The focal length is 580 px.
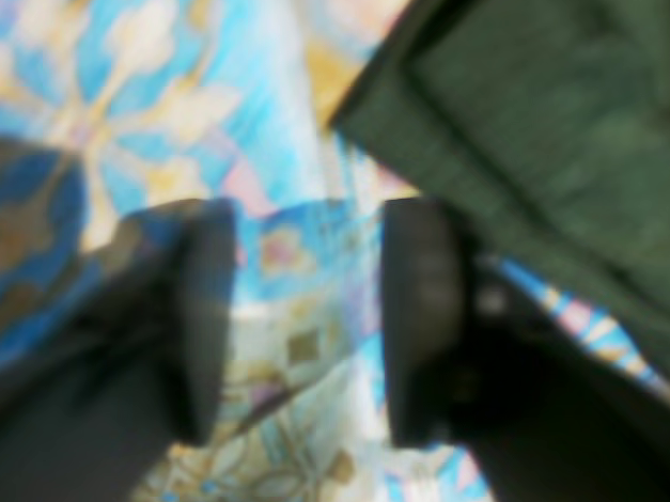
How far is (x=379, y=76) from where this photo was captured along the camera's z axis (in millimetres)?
138

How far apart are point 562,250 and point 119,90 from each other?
0.11 meters

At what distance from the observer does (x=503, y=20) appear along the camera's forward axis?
0.14m

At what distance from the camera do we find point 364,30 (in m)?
0.14

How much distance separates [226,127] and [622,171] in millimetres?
95

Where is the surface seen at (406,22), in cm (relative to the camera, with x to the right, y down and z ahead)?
(1.7, -5.4, 13.9)

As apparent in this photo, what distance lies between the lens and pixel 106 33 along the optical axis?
12.2 centimetres

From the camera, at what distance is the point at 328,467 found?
141mm

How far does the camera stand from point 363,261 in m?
0.14

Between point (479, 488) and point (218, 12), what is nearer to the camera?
point (218, 12)

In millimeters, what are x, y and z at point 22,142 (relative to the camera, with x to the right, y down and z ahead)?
(-65, -22, 120)

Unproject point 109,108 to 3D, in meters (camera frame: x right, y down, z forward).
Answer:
(-0.048, -0.030, 0.123)

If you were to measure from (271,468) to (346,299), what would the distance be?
4.4 cm

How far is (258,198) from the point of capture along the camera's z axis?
0.13 m

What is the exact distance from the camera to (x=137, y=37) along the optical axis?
124 mm

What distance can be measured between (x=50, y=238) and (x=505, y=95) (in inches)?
4.12

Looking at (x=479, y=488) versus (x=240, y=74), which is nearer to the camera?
(x=240, y=74)

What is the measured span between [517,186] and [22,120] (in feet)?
0.36

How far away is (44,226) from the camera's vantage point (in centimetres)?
12.2
